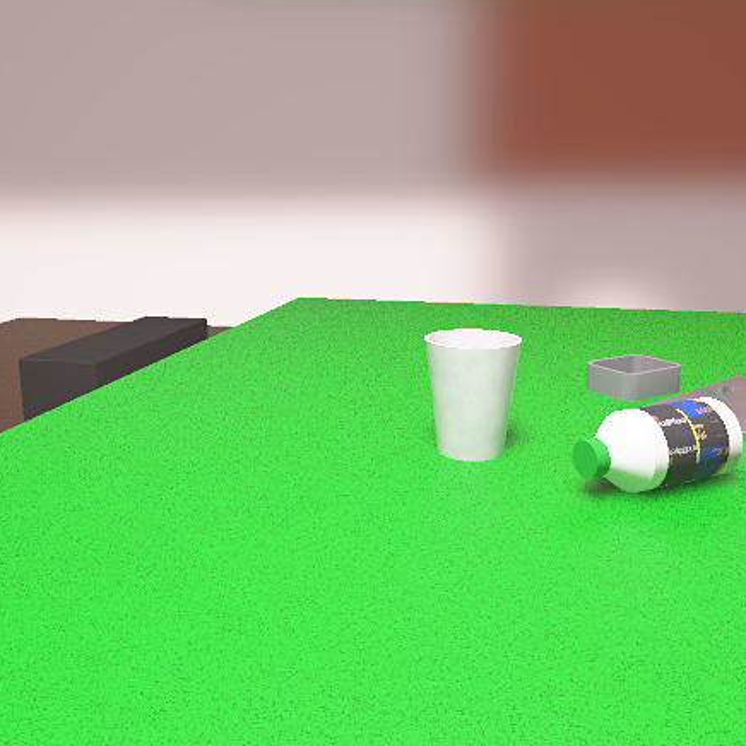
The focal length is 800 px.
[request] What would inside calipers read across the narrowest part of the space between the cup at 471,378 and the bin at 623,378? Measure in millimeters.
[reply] 219
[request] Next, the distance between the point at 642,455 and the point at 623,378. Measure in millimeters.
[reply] 303
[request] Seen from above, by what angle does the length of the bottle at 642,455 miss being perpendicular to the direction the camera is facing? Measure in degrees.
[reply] 25
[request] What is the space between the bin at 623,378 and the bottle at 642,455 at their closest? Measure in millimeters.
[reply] 194
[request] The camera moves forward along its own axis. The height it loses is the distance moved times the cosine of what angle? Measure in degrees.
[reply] 76
